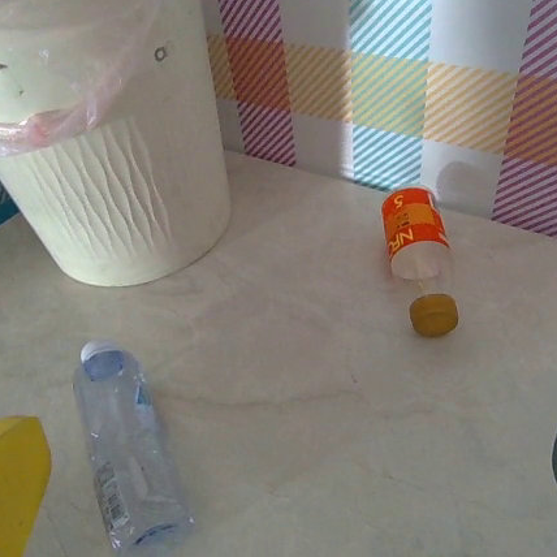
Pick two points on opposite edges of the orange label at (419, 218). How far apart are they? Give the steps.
Real span ≈ 5.4 cm
Opposite edges: (384, 226), (439, 214)
Apparent span = √((439 − 384)² + (226 − 214)²) = 56 px
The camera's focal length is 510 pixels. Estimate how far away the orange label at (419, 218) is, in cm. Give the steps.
Depth = focal length × real span / apparent span = 510 × 5.4 / 56 = 49.2 cm
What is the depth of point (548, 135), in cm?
48.9
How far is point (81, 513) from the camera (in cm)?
37.7
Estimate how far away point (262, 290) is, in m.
0.527
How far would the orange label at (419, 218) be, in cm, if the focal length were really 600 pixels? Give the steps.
Depth = focal length × real span / apparent span = 600 × 5.4 / 56 = 57.9 cm
